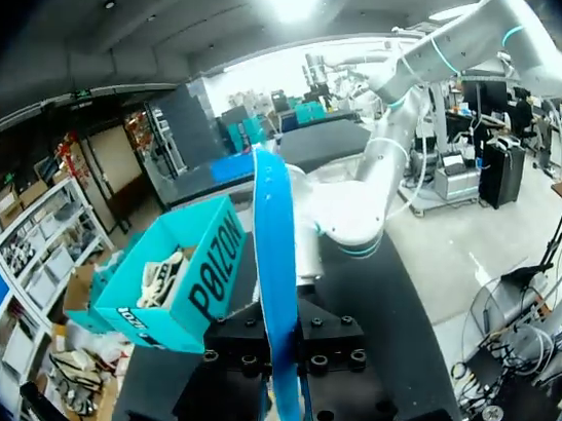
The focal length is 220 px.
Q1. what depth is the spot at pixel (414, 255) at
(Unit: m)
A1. ~1.25 m

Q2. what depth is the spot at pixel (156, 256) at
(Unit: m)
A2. ~0.59 m

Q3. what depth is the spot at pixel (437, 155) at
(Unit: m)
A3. ~1.73 m

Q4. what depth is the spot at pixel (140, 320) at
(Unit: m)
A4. ~0.31 m

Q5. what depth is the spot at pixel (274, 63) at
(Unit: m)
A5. ~3.92 m

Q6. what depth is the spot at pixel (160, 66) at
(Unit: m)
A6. ~3.04 m

